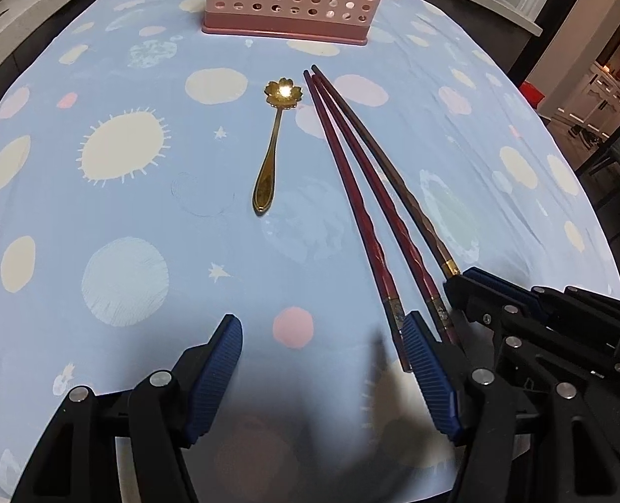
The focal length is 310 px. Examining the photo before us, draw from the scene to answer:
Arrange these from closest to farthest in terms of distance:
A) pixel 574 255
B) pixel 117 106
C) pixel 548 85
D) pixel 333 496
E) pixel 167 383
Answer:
1. pixel 167 383
2. pixel 333 496
3. pixel 117 106
4. pixel 574 255
5. pixel 548 85

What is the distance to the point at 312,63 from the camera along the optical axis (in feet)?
0.794

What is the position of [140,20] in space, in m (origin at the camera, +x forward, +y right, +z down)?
(0.238, -0.203, -0.265)

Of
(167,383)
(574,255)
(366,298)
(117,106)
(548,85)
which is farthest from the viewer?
(548,85)

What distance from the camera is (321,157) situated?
0.191 meters

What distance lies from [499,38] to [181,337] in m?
1.230

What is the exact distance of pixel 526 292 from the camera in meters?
0.129

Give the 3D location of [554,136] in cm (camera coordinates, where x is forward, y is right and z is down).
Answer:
(190.8, 214.2, -98.5)

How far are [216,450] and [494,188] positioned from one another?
26.2 centimetres

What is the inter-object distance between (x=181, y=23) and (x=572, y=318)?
420 millimetres

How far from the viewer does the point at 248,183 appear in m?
0.171

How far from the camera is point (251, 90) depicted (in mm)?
209

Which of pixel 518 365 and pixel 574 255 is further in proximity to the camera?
pixel 574 255

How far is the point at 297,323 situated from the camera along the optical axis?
0.466 ft

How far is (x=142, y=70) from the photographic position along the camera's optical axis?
19.9 cm

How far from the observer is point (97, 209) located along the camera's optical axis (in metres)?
0.144

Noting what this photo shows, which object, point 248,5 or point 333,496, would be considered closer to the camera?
point 333,496

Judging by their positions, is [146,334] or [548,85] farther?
[548,85]

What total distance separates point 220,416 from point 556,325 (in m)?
0.169

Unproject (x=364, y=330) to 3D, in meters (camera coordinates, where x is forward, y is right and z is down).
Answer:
(0.146, 0.027, 0.039)

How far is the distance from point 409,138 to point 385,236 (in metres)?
0.098

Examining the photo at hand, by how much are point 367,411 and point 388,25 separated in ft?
1.479

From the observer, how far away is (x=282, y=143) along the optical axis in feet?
0.623
